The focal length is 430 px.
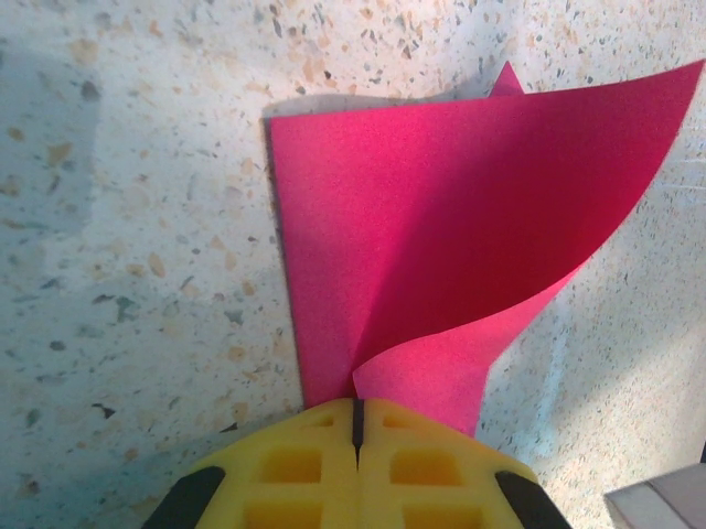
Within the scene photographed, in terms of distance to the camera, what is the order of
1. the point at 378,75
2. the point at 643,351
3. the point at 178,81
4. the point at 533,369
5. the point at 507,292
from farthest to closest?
the point at 643,351 > the point at 533,369 > the point at 507,292 > the point at 378,75 > the point at 178,81

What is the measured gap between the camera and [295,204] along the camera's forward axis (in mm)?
74

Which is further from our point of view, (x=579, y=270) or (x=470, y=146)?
(x=579, y=270)

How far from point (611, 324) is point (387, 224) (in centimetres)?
16.2

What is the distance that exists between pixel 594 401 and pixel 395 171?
0.181 meters

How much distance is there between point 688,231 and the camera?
254mm

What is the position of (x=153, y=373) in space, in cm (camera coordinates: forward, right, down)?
(6.5, -3.0, 1.7)

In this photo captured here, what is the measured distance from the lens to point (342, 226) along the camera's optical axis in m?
0.080

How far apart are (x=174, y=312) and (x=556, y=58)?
122mm

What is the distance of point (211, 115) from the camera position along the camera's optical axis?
0.063 meters

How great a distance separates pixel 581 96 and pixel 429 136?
0.049 metres

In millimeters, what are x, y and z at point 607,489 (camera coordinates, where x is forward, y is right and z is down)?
(250, 150, 133)

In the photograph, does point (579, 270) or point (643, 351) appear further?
point (643, 351)

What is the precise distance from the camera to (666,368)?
0.289m

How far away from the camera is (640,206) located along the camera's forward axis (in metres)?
0.192

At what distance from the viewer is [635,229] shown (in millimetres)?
193

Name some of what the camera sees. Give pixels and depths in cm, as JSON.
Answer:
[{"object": "speckled beige tabletop", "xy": [143, 277], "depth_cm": 6.2}]

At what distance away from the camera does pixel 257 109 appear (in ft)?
0.222
